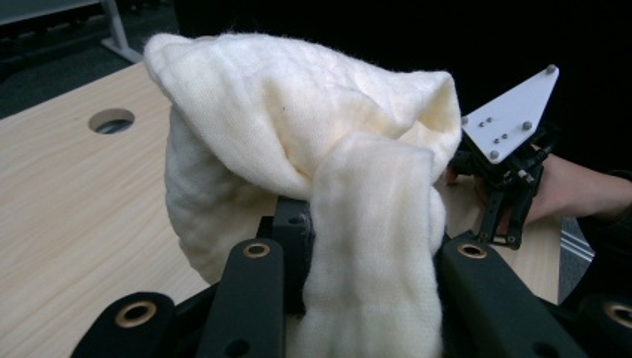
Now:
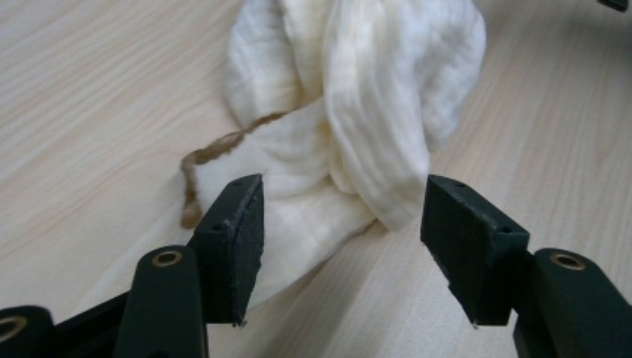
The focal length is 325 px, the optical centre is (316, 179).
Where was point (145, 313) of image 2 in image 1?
on the gripper
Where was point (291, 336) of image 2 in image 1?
out of view
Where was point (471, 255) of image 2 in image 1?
on the gripper
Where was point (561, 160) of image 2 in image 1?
hidden
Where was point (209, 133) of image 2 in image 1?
hidden
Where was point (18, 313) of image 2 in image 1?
on the gripper
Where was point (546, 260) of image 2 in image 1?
on the gripper
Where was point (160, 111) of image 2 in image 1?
hidden
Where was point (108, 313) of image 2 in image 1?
on the gripper
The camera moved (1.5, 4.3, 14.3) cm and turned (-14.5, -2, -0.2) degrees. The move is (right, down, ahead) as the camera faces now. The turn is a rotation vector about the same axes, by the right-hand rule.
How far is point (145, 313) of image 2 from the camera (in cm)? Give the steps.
Match in image 1: it moves with the camera, so can't triangulate
Depth ≈ 5.2 cm
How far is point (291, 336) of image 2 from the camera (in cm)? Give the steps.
Match in image 1: out of view, so can't triangulate
Depth ≈ 11.9 cm
